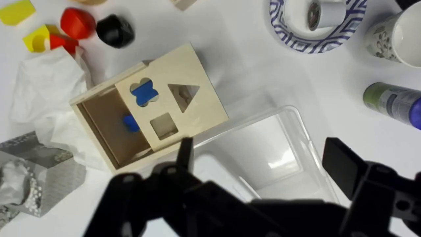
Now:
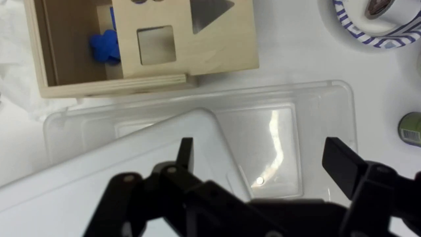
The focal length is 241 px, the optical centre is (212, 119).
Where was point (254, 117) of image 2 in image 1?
[249, 127]
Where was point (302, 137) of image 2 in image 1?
[289, 129]
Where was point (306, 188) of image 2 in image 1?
[304, 164]
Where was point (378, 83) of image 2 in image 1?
[336, 71]
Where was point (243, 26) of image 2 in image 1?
[210, 97]
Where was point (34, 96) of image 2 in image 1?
[105, 162]
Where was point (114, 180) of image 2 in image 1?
on the gripper
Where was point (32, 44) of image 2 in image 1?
[98, 148]
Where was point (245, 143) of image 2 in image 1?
[249, 146]
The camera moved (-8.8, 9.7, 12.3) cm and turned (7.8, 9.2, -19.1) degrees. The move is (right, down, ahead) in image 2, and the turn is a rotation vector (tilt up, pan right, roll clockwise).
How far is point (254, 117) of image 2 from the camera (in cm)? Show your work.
Match in image 1: (249, 127)
Lens distortion: small
Without the rotation = (249, 127) rotated by (-7.8, -9.2, 19.1) degrees = (201, 165)
Parallax in x = 201 - 254 = -53 px
Pixels from centre = 201 - 212 = -11 px
Depth = (focal length * move right - pixels from centre * move ahead) / parallax = (241 * (-8.8) - (-11) * 12.3) / (-53) = (-2120.8 - (-135.3)) / (-53) = -1985.5 / (-53) = 37.5 cm
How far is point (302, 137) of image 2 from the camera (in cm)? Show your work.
Match in image 1: (289, 129)
Lens distortion: small
Without the rotation = (289, 129) rotated by (-7.8, -9.2, 19.1) degrees = (237, 179)
Parallax in x = 237 - 302 = -65 px
Pixels from centre = 237 - 212 = 25 px
Depth = (focal length * move right - pixels from centre * move ahead) / parallax = (241 * (-8.8) - 25 * 12.3) / (-65) = (-2120.8 - 307.5) / (-65) = -2428.3 / (-65) = 37.4 cm
